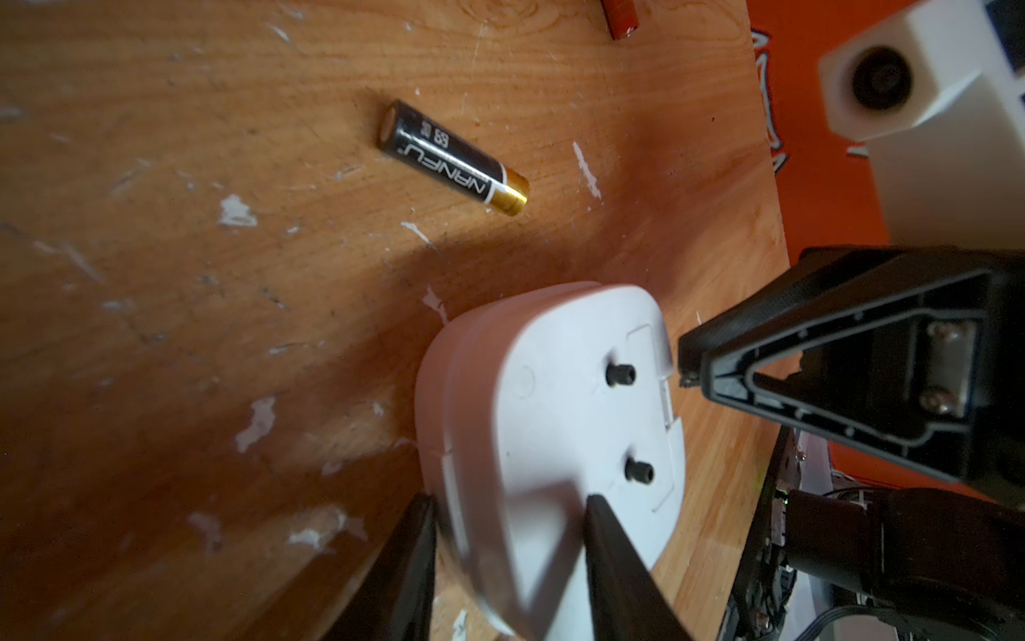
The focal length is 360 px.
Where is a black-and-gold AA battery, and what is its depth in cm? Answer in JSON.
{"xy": [422, 143], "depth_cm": 9.9}
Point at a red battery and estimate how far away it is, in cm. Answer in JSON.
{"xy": [621, 30], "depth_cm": 19.0}
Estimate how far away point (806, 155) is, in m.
0.458
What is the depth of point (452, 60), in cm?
12.3
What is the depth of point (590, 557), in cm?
8.6
